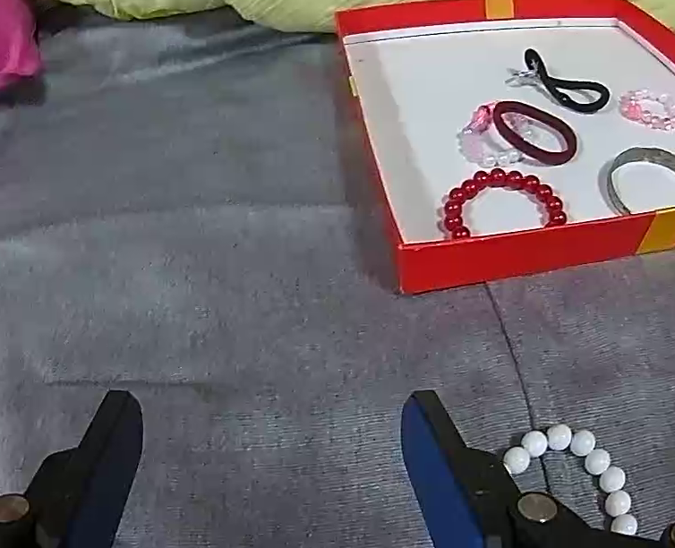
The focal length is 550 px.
estimated depth of the spot at pixel (x=287, y=335) ... 23.2 centimetres
estimated depth of the spot at pixel (x=187, y=415) ... 20.8 centimetres
estimated depth of the spot at pixel (x=559, y=423) ... 18.6 centimetres
estimated depth of the spot at pixel (x=606, y=127) ... 30.3 centimetres
